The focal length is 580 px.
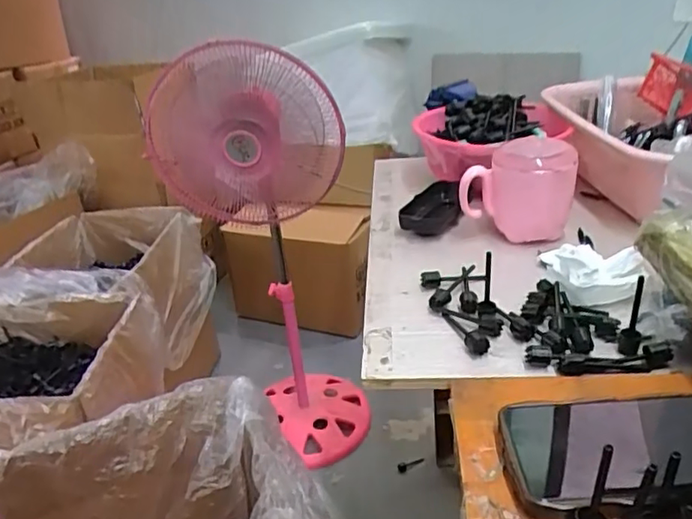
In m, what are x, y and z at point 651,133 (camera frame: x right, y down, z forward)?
(0.343, -0.141, 0.651)

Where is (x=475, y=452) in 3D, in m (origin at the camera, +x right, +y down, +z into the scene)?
(0.079, 0.118, 0.355)

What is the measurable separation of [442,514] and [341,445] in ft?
0.887

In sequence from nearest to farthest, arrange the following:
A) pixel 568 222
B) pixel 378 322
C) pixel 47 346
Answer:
pixel 378 322, pixel 568 222, pixel 47 346

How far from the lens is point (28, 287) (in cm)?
107.9

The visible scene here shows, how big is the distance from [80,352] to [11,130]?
1.303 meters

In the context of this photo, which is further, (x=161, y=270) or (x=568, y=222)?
(x=161, y=270)

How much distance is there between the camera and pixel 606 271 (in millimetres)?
493

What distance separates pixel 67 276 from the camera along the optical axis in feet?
3.685

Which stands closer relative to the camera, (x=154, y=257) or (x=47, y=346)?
(x=47, y=346)

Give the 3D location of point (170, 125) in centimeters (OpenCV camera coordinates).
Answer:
(-32.4, -24.7, 107.4)

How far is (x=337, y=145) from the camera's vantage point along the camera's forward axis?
1153 mm

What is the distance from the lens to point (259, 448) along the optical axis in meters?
0.726

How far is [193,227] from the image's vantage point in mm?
1559

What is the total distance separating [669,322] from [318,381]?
110.0cm

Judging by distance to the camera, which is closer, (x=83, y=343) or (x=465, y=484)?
(x=465, y=484)

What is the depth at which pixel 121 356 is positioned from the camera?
97.7 centimetres

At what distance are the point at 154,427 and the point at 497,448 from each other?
586 mm

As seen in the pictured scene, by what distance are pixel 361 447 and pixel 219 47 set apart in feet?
2.911

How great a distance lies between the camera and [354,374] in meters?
1.648

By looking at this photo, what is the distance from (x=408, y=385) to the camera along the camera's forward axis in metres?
0.428

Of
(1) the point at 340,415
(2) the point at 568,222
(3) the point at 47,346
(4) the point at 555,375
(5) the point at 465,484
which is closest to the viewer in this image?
(5) the point at 465,484

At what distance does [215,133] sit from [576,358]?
76.6 centimetres
